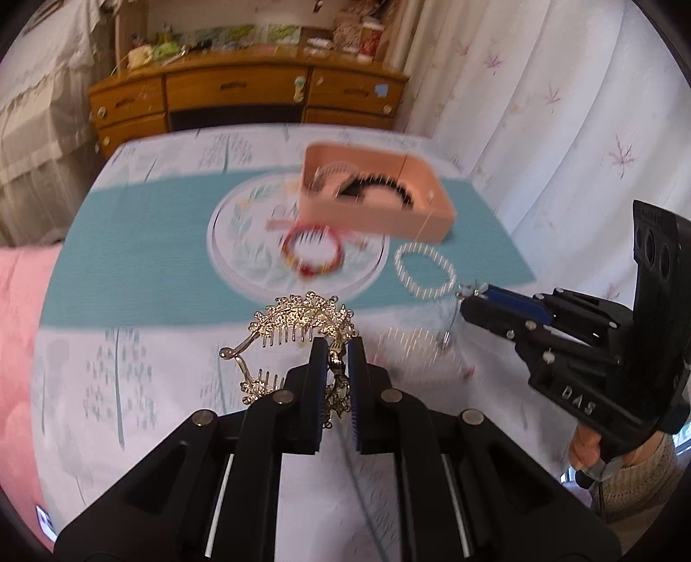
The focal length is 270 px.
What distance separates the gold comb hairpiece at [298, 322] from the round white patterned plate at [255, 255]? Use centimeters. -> 14.1
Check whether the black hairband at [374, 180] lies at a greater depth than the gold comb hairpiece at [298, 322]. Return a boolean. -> true
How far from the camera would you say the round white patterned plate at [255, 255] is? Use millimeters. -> 254
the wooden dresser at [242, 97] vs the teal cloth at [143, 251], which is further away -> wooden dresser
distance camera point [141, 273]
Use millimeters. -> 215
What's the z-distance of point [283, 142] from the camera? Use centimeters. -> 39.4
